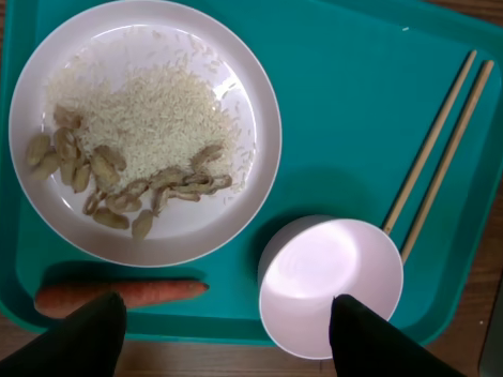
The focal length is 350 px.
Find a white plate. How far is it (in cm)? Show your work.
Location: (134, 33)
Endpoints: (10, 132), (280, 132)
Size in pixels = 280 - 10 = 270 px
Actual size ≈ 18.4 cm
Depth = focal length × actual size / size in pixels = 350 × 18.4 / 270 = 23.9 cm
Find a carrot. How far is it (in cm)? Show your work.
Location: (60, 298)
Endpoints: (34, 304), (201, 281)
Size in pixels = √((201 - 34)² + (304 - 281)²) = 169 px
Actual size ≈ 12.3 cm
Depth = focal length × actual size / size in pixels = 350 × 12.3 / 169 = 25.5 cm
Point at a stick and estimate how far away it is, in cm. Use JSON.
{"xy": [486, 71], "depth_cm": 30.0}
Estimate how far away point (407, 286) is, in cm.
33.9
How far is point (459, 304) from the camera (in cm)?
36.0
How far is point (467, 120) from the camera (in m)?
0.31
